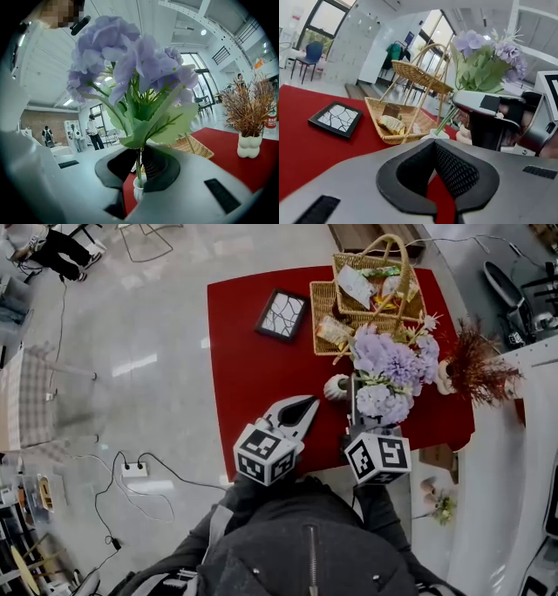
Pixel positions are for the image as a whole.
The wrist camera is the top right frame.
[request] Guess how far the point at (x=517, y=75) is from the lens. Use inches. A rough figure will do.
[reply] Estimated at 4 in.
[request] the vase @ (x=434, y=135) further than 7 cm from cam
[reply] Yes
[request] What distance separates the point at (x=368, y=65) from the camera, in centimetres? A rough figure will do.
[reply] That's 244 cm.
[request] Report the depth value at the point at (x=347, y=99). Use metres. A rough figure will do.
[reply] The depth is 0.38 m.
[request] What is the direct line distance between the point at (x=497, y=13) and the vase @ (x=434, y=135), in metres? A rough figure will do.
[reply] The distance is about 5.16 m.
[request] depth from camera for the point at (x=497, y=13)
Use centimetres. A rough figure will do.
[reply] Somewhere near 199 cm.
